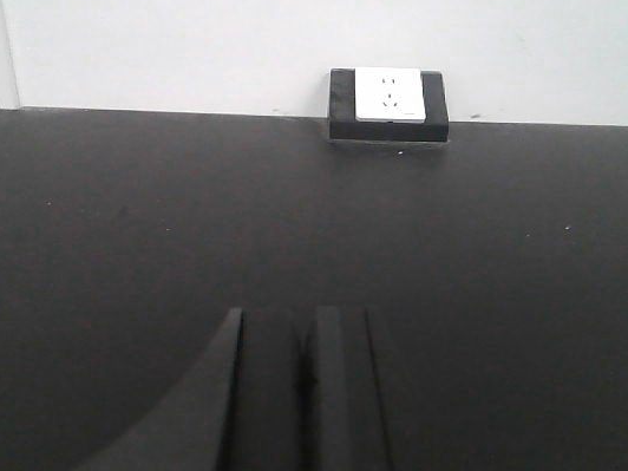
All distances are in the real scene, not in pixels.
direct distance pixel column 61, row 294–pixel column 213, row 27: 456 mm
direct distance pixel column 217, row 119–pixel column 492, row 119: 382 mm
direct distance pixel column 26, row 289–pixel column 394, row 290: 267 mm
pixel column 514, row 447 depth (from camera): 317 mm
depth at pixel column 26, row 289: 421 mm
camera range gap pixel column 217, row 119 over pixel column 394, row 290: 340 mm
